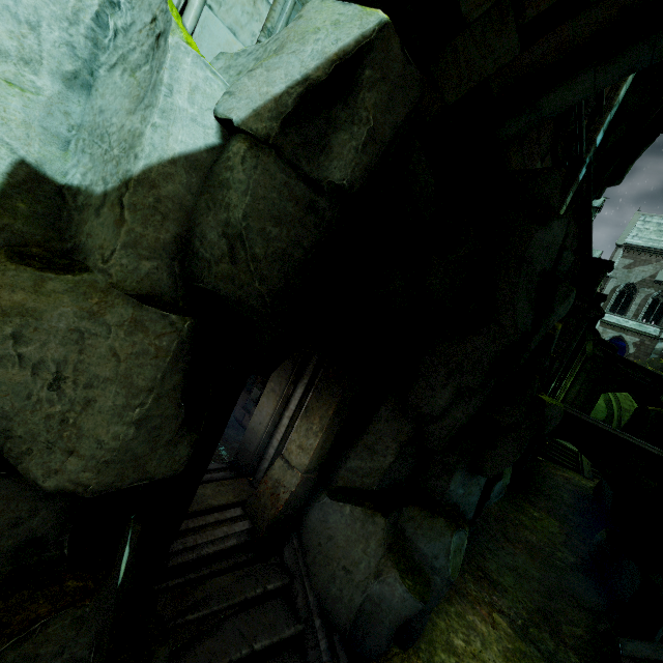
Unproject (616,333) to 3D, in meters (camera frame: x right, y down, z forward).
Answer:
(34.22, 0.19, 39.75)

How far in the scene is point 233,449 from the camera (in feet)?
26.4

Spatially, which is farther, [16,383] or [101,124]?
[101,124]

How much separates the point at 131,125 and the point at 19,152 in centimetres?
69

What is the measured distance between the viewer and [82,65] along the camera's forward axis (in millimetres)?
2189

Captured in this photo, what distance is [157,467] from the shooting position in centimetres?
286

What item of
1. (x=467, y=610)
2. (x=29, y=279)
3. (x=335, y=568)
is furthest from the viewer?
(x=467, y=610)

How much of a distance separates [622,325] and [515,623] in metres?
44.2

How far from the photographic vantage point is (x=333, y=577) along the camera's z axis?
19.5 feet

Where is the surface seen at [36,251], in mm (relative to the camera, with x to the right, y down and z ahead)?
(-1941, -529, 2184)

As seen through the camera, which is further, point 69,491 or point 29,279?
point 69,491

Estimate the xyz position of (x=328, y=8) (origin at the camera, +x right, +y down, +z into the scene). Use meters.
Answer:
(-0.02, -2.24, 2.30)

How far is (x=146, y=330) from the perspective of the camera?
7.70 ft

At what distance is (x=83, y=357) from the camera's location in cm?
224

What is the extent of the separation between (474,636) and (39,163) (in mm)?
10483

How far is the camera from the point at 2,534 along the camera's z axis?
7.59 ft

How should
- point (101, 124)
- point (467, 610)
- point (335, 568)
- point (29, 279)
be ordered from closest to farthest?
point (29, 279), point (101, 124), point (335, 568), point (467, 610)

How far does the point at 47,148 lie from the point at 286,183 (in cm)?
158

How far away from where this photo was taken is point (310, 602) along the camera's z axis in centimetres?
579

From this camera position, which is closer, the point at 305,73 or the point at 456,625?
the point at 305,73

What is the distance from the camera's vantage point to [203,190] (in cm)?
240

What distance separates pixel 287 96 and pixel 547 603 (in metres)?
13.3

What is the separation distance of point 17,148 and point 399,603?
7.45m
